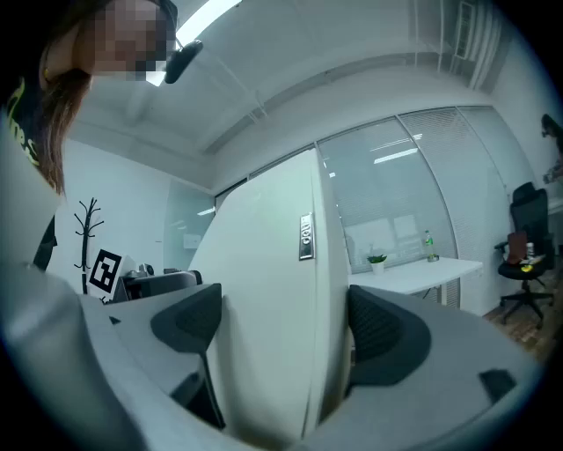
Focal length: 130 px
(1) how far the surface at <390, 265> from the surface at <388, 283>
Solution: roughly 1.4 feet
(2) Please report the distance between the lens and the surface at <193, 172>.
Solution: roughly 6.9 feet
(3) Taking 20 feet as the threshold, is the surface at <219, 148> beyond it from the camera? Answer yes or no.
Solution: no
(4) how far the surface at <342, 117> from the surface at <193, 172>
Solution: roughly 8.3 feet
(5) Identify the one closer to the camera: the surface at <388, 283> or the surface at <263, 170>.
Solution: the surface at <388, 283>
